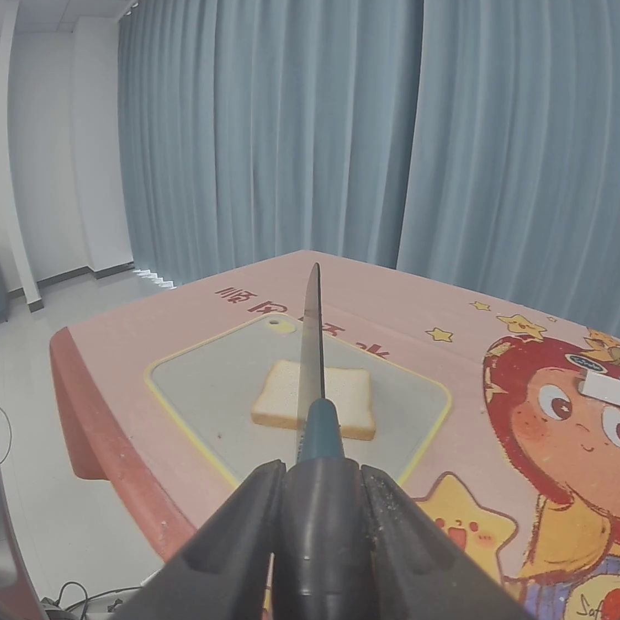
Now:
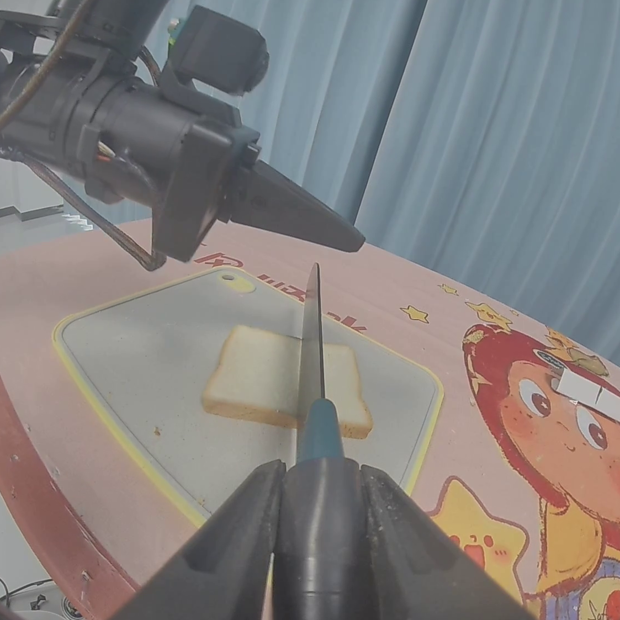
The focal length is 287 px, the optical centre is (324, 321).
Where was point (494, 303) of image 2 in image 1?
[530, 313]
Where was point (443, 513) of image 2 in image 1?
[431, 502]
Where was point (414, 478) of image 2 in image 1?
[408, 473]
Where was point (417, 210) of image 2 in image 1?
[456, 229]
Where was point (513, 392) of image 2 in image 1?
[531, 398]
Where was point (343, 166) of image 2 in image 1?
[379, 199]
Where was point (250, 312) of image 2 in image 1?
[290, 348]
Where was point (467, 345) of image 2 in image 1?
[488, 358]
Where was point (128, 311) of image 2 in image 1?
[198, 355]
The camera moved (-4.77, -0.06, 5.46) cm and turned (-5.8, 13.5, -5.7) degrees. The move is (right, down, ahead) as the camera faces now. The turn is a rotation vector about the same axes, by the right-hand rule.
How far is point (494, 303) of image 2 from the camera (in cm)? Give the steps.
Same point in image 1: (530, 313)
Lens distortion: too large to triangulate
Depth by eye ≈ 47.2 cm
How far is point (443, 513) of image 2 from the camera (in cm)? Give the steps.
Same point in image 1: (431, 502)
Lens distortion: too large to triangulate
Depth by eye ≈ 13.5 cm
